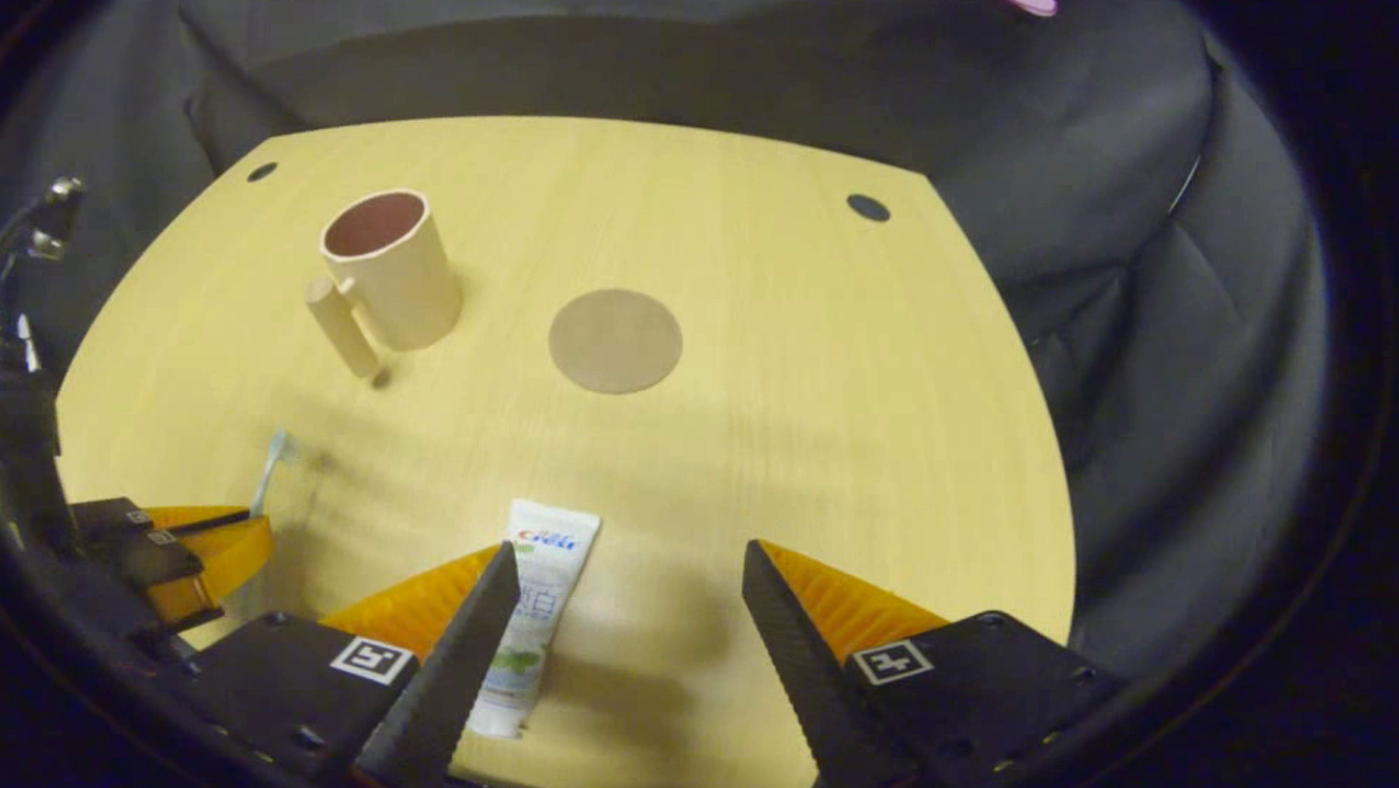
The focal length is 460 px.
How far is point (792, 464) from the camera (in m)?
0.268
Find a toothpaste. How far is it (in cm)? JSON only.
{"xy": [552, 532], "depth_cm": 22.4}
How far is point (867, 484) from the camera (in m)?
0.258
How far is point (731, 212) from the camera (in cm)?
42.7
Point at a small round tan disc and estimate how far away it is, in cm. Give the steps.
Position in the image: (615, 335)
Endpoints: (549, 341), (682, 341)
Span in pixels = 682 − 549 = 133 px
Physical span ≈ 9.4 cm
Distance = focal length × physical span / span in pixels = 460 × 9.4 / 133 = 32.5 cm
